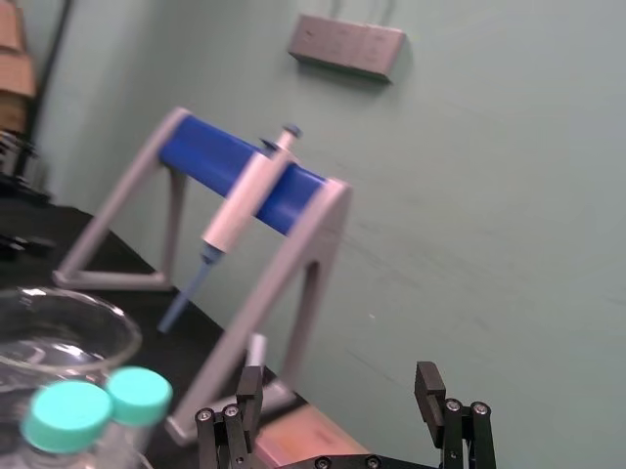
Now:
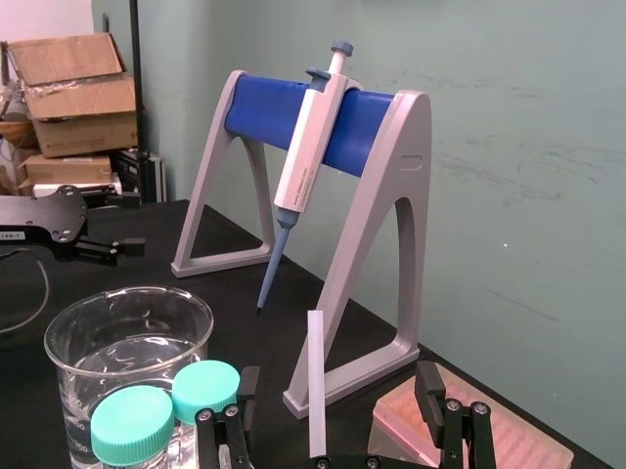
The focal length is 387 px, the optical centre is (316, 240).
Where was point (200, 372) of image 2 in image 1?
[137, 379]
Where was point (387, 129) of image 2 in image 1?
[318, 205]
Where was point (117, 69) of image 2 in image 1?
[13, 44]
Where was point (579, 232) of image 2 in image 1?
[428, 316]
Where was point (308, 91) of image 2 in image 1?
[258, 154]
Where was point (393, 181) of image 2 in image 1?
[313, 246]
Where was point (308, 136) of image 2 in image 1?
[249, 191]
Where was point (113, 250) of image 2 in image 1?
[18, 246]
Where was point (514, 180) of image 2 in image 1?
[389, 264]
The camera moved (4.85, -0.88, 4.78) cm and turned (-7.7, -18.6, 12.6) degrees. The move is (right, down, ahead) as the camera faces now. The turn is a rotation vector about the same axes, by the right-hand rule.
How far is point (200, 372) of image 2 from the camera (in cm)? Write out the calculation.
Match in image 1: (137, 379)
Lens distortion: small
With the camera's turn undone = (137, 379) rotated by (7.7, 18.6, -12.6) degrees = (302, 333)
Disparity in x = 302 - 200 = 102 px
Pixels from centre = 302 - 316 = -14 px
Depth = (focal length · move right - pixels from centre · move ahead) / disparity = (387 · 4.85 - (-14) · 4.78) / 102 = (1876.95 - (-66.92)) / 102 = 1943.87 / 102 = 19.1 cm
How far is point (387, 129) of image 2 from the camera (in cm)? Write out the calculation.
Match in image 1: (318, 205)
Lens distortion: small
With the camera's turn undone = (318, 205) rotated by (7.7, 18.6, -12.6) degrees = (434, 134)
Disparity in x = 434 - 387 = 47 px
Pixels from centre = 434 - 316 = 118 px
Depth = (focal length · move right - pixels from centre · move ahead) / disparity = (387 · 4.85 - 118 · 4.78) / 47 = (1876.95 - 564.04) / 47 = 1312.91 / 47 = 27.9 cm
